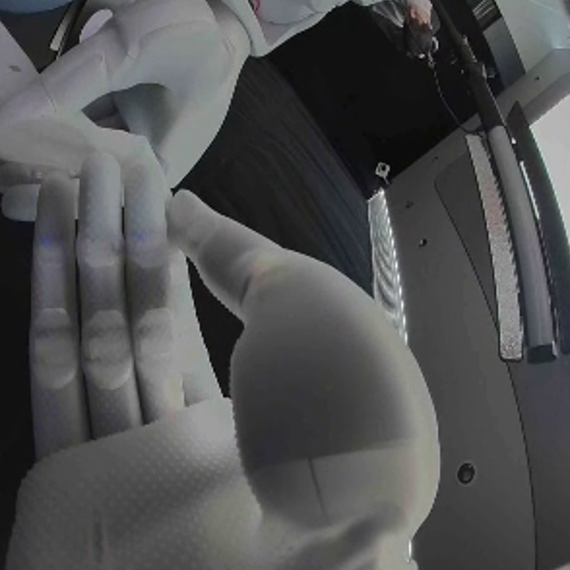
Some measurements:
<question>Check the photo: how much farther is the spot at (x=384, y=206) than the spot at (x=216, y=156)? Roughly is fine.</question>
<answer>1.5 metres</answer>
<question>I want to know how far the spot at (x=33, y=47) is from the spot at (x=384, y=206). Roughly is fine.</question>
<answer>2.7 metres</answer>
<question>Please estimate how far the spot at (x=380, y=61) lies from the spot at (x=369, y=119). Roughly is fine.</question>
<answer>0.5 metres</answer>
